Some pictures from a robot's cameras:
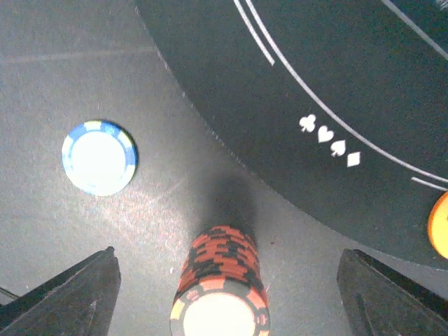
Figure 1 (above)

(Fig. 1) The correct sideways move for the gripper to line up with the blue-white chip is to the left.
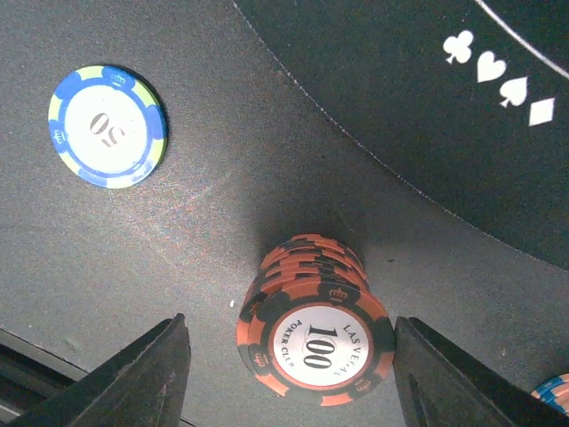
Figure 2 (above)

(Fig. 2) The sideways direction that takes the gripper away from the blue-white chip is right.
